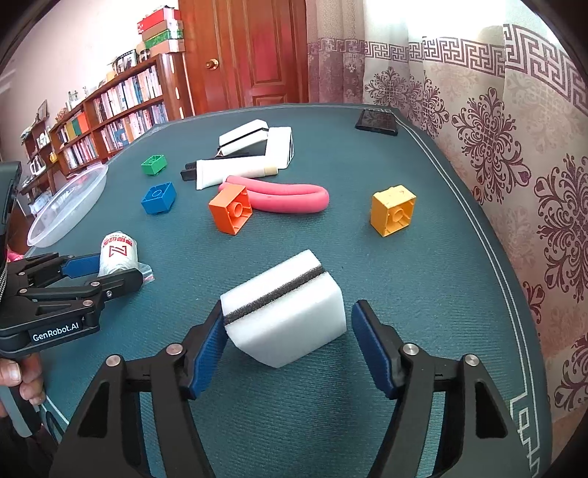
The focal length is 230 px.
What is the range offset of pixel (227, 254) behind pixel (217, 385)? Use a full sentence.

Seen from the camera, pixel (227, 254) lies further off than pixel (217, 385) by about 2.7 inches.

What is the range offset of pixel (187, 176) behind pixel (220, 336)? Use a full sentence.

Seen from the camera, pixel (187, 176) lies further off than pixel (220, 336) by about 6.7 inches.

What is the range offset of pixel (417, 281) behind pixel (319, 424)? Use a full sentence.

Seen from the camera, pixel (417, 281) lies further off than pixel (319, 424) by about 2.1 inches.

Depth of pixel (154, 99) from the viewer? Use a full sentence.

The z-distance from the camera to pixel (154, 99) is 36.5 inches.

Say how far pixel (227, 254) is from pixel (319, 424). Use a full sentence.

In the real scene, pixel (227, 254) and pixel (319, 424) are separated by 5.5 inches, point to point.

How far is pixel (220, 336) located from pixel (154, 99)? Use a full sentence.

Pixel (220, 336) and pixel (154, 99) sit about 56.2 inches from each other.

